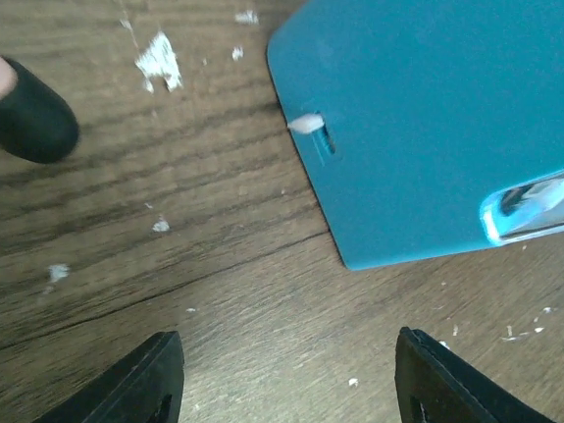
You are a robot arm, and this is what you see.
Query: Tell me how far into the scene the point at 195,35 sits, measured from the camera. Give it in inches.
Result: 5.6 in
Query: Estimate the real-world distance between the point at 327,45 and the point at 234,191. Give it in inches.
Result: 2.4 in
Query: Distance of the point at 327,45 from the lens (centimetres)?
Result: 12.7 cm
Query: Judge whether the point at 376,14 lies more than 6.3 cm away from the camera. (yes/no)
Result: Yes
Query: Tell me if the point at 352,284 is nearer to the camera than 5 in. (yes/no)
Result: No
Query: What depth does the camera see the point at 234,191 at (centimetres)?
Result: 14.4 cm
